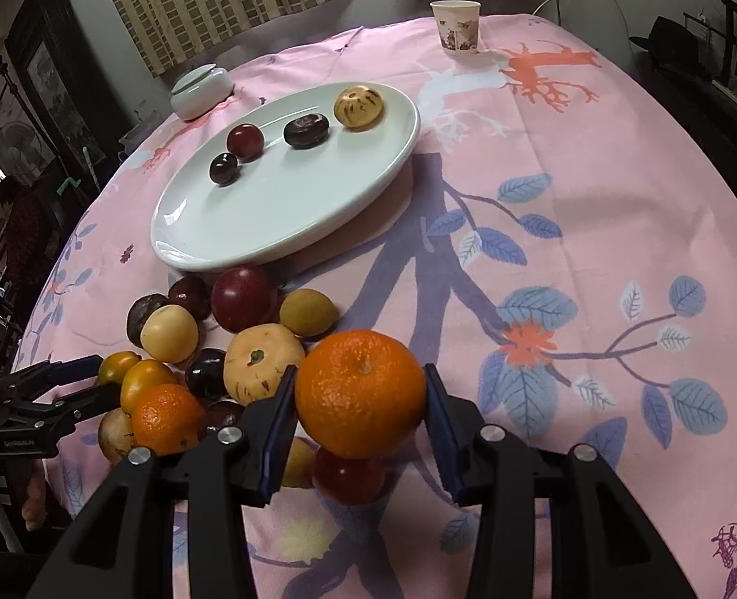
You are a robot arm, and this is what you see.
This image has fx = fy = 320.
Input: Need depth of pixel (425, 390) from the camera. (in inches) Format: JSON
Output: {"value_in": 4.1}
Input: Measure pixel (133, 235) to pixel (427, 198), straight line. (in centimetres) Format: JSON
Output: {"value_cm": 34.1}
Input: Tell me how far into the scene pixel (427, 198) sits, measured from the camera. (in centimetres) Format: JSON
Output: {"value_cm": 21.0}
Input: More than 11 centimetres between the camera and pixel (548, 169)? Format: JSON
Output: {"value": true}
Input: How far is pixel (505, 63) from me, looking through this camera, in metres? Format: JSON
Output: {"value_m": 0.295}
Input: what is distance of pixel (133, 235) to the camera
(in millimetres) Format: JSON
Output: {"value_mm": 311}
